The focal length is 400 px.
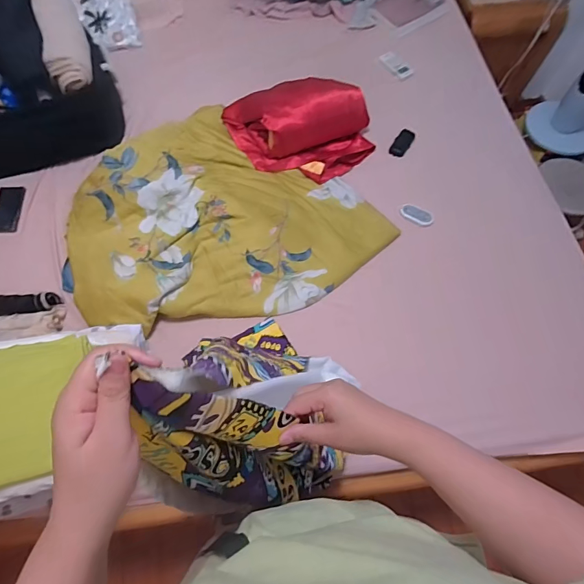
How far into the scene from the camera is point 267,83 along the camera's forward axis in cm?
157.4

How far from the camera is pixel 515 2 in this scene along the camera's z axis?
65.22 inches

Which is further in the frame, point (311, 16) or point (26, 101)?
point (311, 16)

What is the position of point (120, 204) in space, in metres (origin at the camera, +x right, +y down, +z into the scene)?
(-0.459, -0.232, 1.046)

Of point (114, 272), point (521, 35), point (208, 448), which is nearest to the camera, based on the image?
point (208, 448)

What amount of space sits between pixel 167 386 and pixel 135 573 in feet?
4.23

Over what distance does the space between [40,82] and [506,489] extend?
1.32 meters

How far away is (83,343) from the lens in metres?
0.73

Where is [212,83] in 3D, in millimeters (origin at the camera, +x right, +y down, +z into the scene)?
(-303, -788, 1519)

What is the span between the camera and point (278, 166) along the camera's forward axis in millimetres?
1169

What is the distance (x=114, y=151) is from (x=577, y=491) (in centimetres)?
185.0

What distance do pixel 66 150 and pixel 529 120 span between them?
195.6 cm

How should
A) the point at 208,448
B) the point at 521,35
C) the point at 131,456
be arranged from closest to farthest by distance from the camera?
the point at 131,456 < the point at 208,448 < the point at 521,35

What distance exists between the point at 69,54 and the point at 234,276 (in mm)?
715

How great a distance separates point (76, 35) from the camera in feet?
3.46

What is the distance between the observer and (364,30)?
1549 millimetres

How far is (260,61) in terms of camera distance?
1567mm

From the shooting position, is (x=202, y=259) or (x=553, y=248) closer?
(x=202, y=259)

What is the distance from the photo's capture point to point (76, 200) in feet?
3.54

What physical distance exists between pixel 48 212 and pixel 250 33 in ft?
3.31

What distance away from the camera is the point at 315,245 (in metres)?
1.10

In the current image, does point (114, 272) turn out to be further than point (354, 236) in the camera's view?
No

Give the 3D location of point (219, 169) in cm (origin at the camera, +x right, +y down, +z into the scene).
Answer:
(-20.4, -34.0, 111.5)
